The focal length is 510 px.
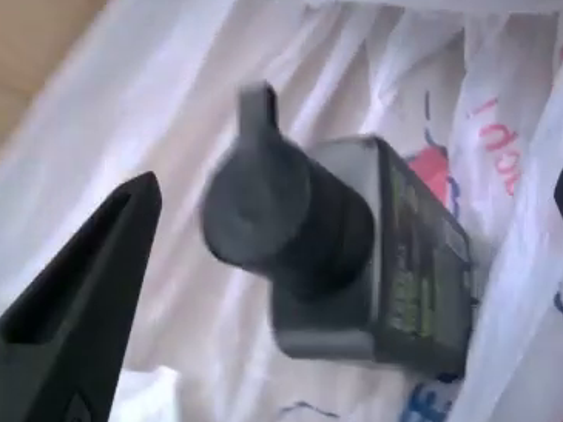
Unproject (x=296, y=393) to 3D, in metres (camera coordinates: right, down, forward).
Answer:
(0.007, 0.081, 0.224)

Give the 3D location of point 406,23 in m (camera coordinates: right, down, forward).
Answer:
(0.063, -0.094, 0.248)

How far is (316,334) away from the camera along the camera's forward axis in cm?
12.2

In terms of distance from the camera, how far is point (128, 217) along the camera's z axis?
10.4cm

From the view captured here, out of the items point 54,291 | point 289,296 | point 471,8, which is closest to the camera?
point 54,291

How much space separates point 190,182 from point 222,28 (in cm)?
8.1

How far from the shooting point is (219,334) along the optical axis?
0.252m

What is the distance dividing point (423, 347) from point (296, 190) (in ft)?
0.219

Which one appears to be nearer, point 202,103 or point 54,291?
point 54,291

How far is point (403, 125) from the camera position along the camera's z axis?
9.37 inches

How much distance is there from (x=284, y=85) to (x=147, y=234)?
0.177 metres

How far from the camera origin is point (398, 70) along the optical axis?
0.807 feet

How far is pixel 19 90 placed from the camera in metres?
0.472

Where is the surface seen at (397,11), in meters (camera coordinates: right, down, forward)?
(0.059, -0.102, 0.252)

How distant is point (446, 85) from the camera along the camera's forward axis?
9.02 inches

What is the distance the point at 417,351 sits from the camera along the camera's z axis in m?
0.135

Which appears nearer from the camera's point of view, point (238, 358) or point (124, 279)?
point (124, 279)

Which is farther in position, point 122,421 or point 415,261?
point 122,421

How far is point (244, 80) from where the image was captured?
10.48 inches

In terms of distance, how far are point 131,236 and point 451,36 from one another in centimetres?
18.9

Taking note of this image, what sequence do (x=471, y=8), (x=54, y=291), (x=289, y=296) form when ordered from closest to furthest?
1. (x=54, y=291)
2. (x=289, y=296)
3. (x=471, y=8)

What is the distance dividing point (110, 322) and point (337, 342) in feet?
0.174

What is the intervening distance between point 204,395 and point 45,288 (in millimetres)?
169
